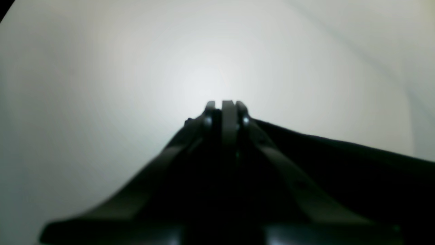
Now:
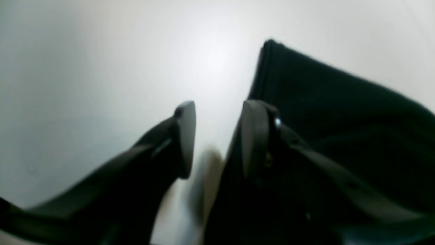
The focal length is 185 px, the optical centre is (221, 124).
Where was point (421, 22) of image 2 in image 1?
[352, 62]
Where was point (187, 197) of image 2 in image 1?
out of view
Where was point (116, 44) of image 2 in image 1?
[57, 156]
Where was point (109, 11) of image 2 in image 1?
[52, 128]
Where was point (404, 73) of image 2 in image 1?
[340, 118]
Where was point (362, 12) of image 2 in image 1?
[286, 70]
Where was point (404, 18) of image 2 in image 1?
[333, 63]
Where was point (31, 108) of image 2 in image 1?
out of view
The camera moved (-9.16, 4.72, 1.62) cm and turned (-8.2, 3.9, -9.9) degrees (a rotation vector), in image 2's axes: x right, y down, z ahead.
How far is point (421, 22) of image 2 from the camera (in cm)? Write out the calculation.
Match in image 1: (352, 62)
Lens distortion: too large to triangulate
Depth by eye ≈ 25.3 cm
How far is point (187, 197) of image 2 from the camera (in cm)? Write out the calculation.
Match in image 1: out of view, so can't triangulate
Depth by eye ≈ 15.2 cm
